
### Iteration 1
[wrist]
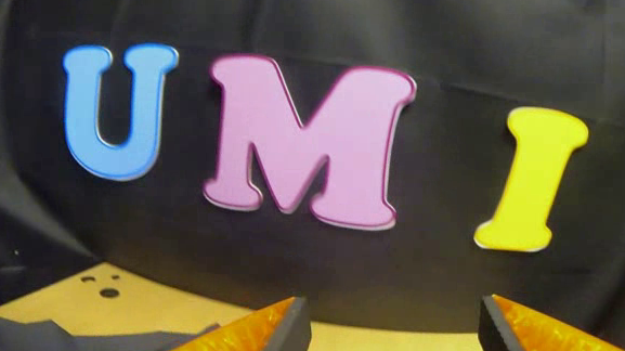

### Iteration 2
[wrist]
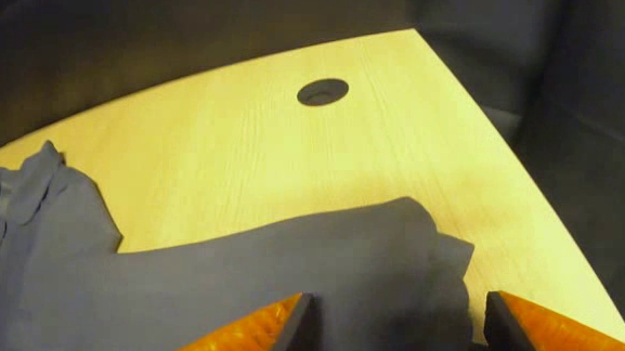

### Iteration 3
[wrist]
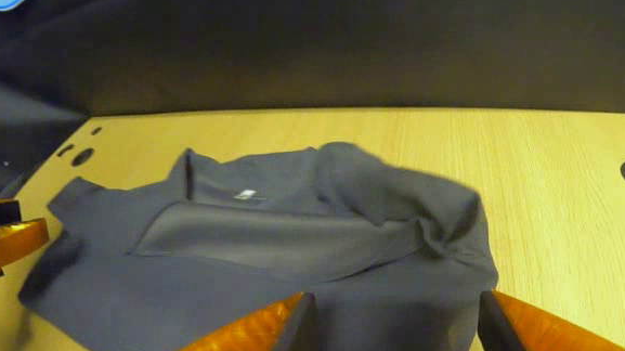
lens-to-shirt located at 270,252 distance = 288 millimetres
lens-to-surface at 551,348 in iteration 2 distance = 78 millimetres
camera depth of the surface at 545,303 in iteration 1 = 605 millimetres
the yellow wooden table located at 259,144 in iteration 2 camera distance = 294 millimetres
